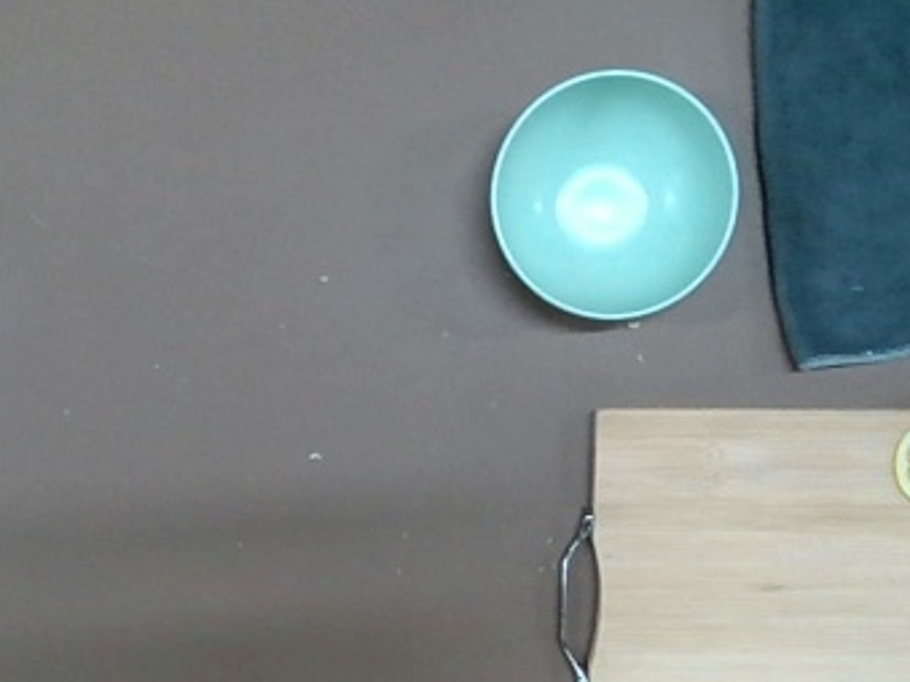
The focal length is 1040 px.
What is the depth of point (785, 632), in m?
0.627
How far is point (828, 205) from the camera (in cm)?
60.3
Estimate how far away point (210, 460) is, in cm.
65.1
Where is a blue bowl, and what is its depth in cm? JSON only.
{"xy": [616, 170], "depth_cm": 59.8}
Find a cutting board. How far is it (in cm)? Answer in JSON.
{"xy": [795, 624], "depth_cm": 62.5}
